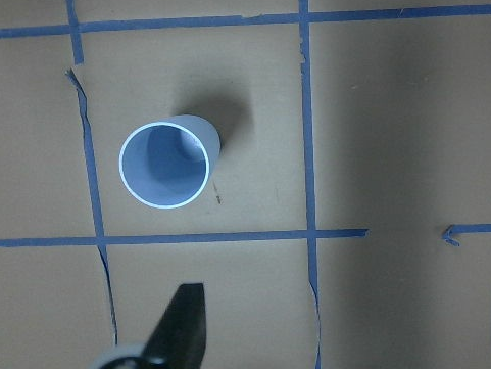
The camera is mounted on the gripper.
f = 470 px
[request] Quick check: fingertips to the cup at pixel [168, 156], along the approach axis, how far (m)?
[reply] Looks like 0.346 metres.
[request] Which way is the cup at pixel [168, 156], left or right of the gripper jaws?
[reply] My answer: left.
